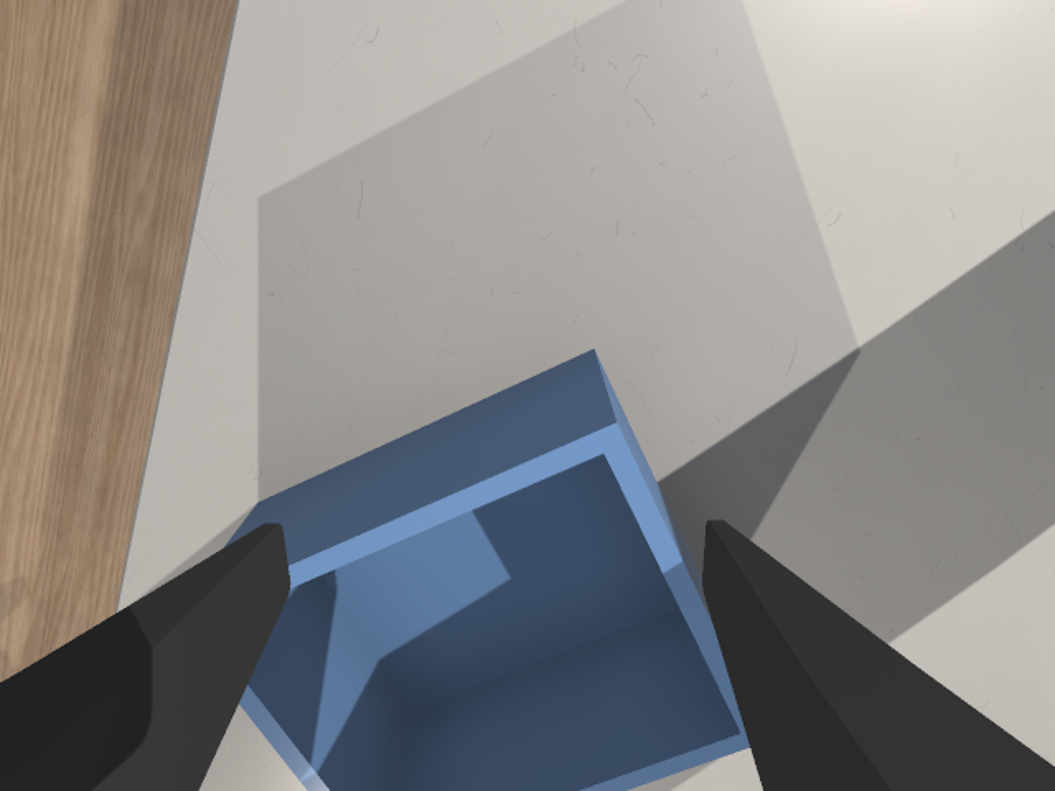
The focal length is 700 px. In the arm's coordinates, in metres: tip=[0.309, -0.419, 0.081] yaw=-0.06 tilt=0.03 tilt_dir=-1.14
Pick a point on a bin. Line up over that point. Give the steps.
Bin: pixel (493, 608)
Where the gripper would land: (513, 335)
Offset right in the image ≈ -0.013 m
Offset up in the image ≈ -0.133 m
Image right, in the arm's axes = (cos(yaw), sin(yaw)) = (cos(-0.06), sin(-0.06)) = (0.998, -0.060)
Image up, in the arm's axes = (-sin(yaw), cos(yaw)) = (0.060, 0.998)
Move = offset right * image right + offset up * image up = -0.013 * (0.998, -0.060) + (-0.133) * (0.060, 0.998) = (-0.021, -0.132) m
Target = tip + move = (0.309, -0.419) + (-0.021, -0.132) = (0.288, -0.551) m
Length of the move = sqrt((-0.021)^2 + (-0.132)^2) = 0.134 m
Lined up to begin with (within 0.02 m)? 0.134 >= 0.02, so no
